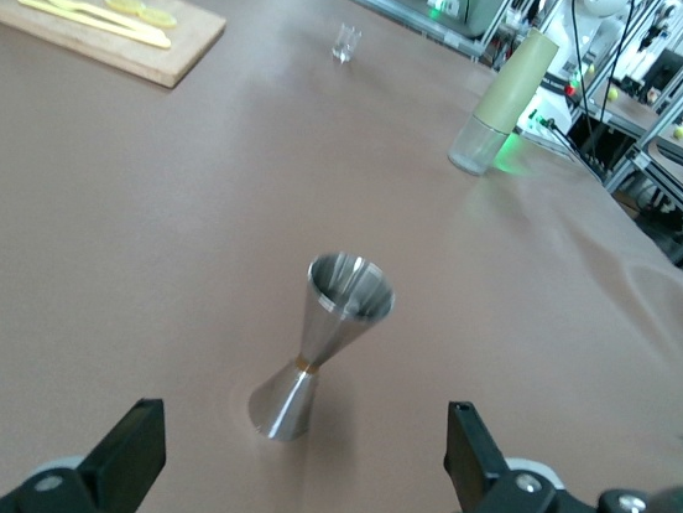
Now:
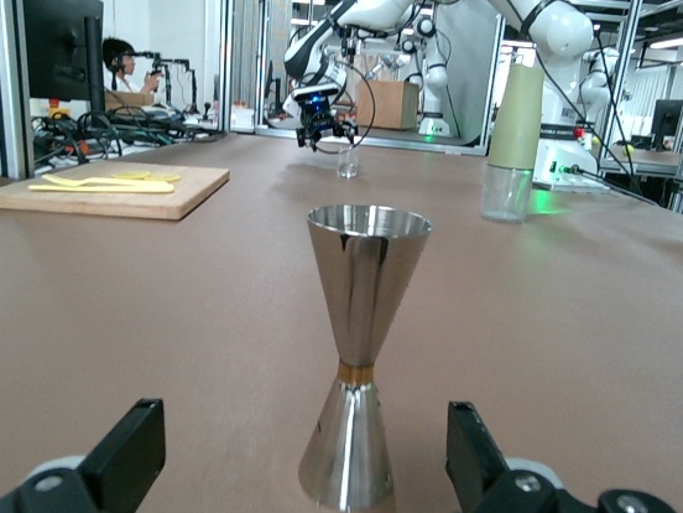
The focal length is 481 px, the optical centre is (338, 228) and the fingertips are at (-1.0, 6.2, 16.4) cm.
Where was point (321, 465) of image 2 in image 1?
[265, 407]
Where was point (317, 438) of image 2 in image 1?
[267, 390]
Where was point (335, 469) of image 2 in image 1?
[274, 414]
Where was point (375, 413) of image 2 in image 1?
[312, 389]
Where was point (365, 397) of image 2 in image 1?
[309, 381]
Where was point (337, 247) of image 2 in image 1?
[317, 309]
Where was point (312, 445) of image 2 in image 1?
[262, 392]
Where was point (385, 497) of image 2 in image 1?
[301, 434]
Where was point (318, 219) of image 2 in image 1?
[312, 272]
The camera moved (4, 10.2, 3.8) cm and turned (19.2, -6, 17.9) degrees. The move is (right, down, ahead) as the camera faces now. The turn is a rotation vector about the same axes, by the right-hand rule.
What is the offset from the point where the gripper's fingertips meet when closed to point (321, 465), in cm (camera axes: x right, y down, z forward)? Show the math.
Match in image 1: (265, 407)
Lens distortion: small
With the camera's turn undone = (265, 407) rotated by (-19.2, 6, -17.9) degrees = (405, 632)
Parallax in y = 632 - 465 = 167 px
Pixels from centre = 632 - 228 = 404 px
Depth = (focal length * move down - pixels from centre * move ahead) / parallax = (481 * 10.2 - 404 * 3.8) / 167 = (4906.2 - 1535.2) / 167 = 3371 / 167 = 20.2 cm
Right of the camera = (x - centre x) * depth / focal length = (321 - 338) * 20.2 / 481 = -0.7 cm
Down from the camera = (y - centre y) * depth / focal length = (465 - 228) * 20.2 / 481 = 10.0 cm
Offset = (right, down, depth) - fingertips = (-0.7, 10.0, 20.2) - (-1.0, 6.2, 16.4) = (0.3, 3.8, 3.8) cm
If I closed now, would that point be between the fingertips? no
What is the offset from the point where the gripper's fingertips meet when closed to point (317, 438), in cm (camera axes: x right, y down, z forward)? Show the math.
Match in image 1: (267, 390)
Lens distortion: small
With the camera's turn undone = (267, 390) rotated by (-19.2, 6, -17.9) degrees = (400, 607)
Parallax in y = 607 - 438 = 169 px
Pixels from centre = 607 - 228 = 379 px
Depth = (focal length * move down - pixels from centre * move ahead) / parallax = (481 * 10.2 - 379 * 3.8) / 169 = (4906.2 - 1440.2) / 169 = 3466 / 169 = 20.5 cm
Right of the camera = (x - centre x) * depth / focal length = (317 - 338) * 20.5 / 481 = -0.9 cm
Down from the camera = (y - centre y) * depth / focal length = (438 - 228) * 20.5 / 481 = 9.0 cm
Offset = (right, down, depth) - fingertips = (-0.9, 9.0, 20.5) - (-1.0, 6.2, 16.4) = (0.1, 2.8, 4.1) cm
If I closed now, would that point be between the fingertips? no
